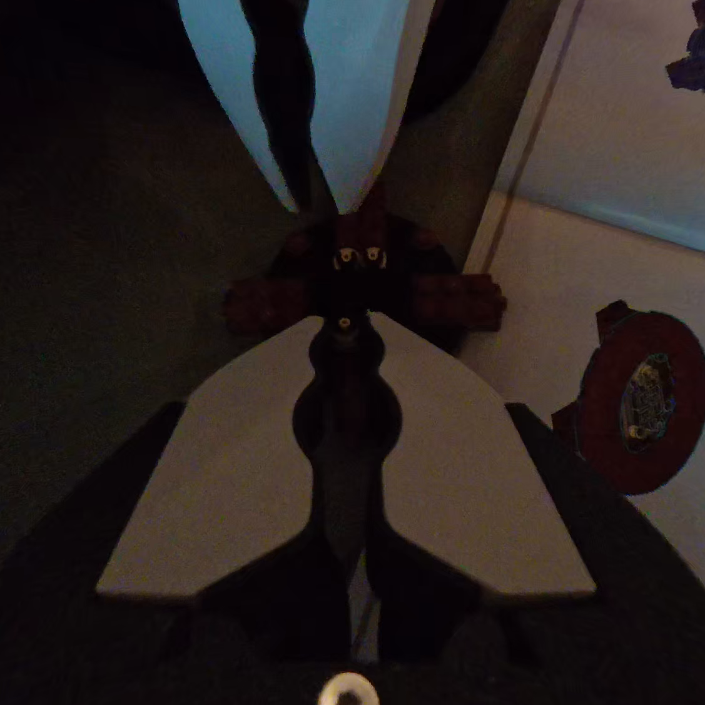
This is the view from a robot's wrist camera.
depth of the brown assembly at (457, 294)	6.1 inches
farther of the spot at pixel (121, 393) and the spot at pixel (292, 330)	the spot at pixel (121, 393)
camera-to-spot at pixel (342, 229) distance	6.2 inches
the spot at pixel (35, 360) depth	6.6 inches
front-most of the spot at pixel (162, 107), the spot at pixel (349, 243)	the spot at pixel (349, 243)
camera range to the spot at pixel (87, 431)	6.4 inches
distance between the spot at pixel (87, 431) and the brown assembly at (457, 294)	4.9 inches
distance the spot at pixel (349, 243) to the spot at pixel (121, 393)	3.5 inches
